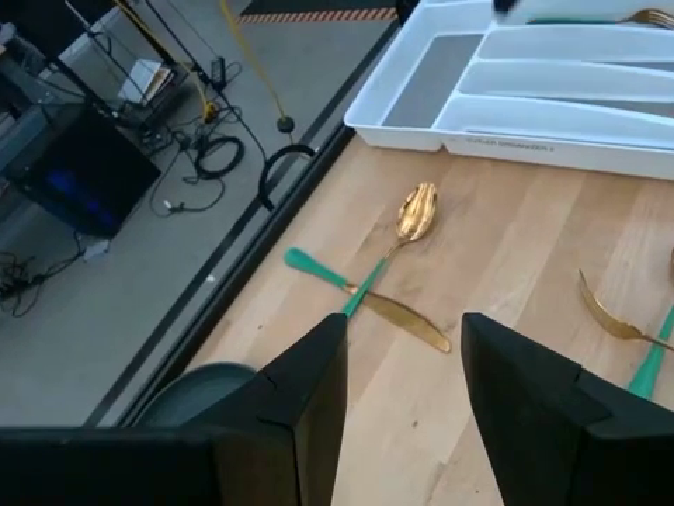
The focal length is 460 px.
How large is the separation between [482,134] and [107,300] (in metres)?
2.097

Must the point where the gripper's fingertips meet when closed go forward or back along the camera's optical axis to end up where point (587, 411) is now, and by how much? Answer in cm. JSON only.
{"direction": "back", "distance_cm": 4.9}

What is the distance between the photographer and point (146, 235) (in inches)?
90.40

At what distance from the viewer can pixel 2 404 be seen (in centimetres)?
205.0

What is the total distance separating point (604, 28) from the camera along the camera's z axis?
466 mm

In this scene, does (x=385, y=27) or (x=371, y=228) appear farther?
(x=385, y=27)

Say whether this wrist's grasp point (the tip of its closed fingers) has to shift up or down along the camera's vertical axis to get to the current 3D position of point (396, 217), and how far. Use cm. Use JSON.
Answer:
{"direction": "up", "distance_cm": 6.0}

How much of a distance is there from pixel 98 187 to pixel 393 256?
7.381 ft

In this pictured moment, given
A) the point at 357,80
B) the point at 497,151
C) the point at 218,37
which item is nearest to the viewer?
the point at 497,151

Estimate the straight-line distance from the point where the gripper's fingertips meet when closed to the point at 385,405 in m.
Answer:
0.304

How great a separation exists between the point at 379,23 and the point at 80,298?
81.85 inches

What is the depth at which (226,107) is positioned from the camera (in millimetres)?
2655

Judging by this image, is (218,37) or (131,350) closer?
(131,350)

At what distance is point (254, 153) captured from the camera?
7.477 feet

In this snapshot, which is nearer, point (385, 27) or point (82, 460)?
point (82, 460)

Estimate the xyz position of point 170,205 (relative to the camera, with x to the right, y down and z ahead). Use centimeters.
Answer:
(-83.9, -23.8, 234.7)

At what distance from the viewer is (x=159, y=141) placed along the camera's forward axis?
9.042 feet

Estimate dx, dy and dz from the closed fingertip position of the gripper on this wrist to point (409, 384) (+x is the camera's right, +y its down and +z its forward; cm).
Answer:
(4.7, 9.4, 28.3)

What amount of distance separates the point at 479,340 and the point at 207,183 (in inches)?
92.66

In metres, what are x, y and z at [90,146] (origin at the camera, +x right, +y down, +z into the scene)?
(-1.191, -0.514, 2.260)

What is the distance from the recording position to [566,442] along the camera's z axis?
6.1 centimetres

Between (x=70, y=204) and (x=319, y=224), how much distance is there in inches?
82.70

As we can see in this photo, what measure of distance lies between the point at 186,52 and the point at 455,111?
302.3 centimetres

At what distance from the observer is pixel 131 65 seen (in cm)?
309.9

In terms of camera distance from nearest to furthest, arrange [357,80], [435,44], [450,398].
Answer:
[450,398], [435,44], [357,80]

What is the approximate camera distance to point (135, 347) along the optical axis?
1.882 meters

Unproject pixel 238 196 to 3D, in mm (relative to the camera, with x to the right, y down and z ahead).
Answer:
(-457, -264, 2144)
